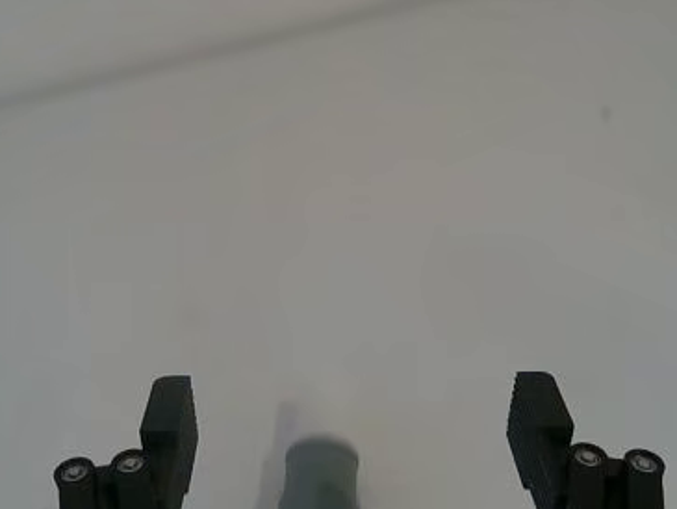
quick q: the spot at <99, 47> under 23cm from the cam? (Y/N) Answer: N
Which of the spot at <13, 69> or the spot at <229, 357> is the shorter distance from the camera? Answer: spot at <229, 357>
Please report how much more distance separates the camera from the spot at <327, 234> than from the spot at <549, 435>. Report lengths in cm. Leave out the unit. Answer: 16.2
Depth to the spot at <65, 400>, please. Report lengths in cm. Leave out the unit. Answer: 26.6
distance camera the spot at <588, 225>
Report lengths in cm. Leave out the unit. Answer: 31.3
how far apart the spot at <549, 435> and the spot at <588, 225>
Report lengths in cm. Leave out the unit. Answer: 17.3
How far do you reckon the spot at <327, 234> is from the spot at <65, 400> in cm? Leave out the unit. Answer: 12.7
